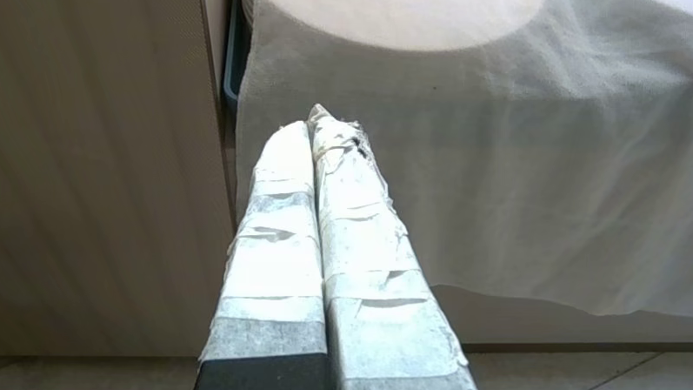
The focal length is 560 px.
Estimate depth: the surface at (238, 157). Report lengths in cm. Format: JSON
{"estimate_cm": 40}
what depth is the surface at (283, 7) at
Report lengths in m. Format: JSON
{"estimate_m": 0.37}
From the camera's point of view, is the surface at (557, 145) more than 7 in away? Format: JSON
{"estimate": true}
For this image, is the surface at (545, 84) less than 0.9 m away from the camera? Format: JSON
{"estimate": true}
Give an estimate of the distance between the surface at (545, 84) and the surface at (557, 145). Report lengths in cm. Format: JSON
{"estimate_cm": 5}
